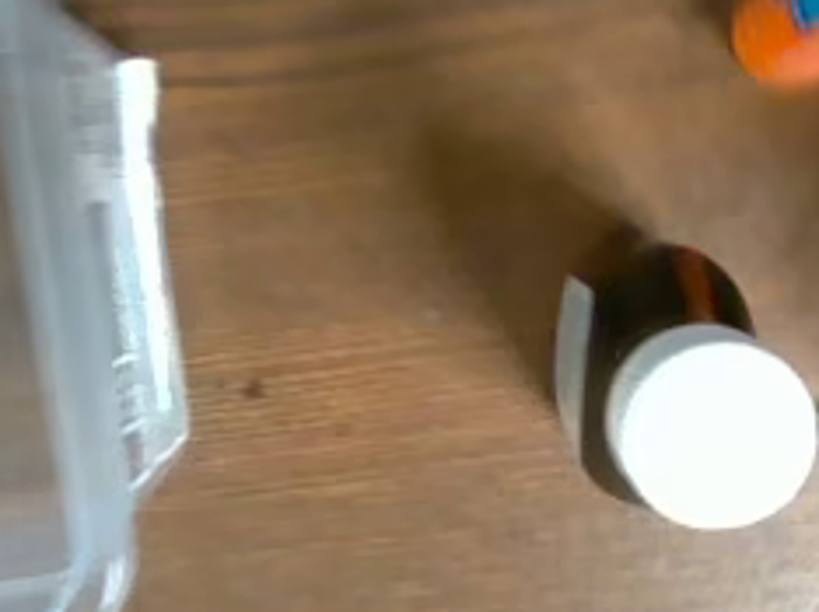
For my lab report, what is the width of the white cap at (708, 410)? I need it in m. To fit around the white cap at (708, 410), the fingers should spread 0.032 meters.
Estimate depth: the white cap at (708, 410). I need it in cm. In this image, the depth of the white cap at (708, 410) is roughly 17.1 centimeters.
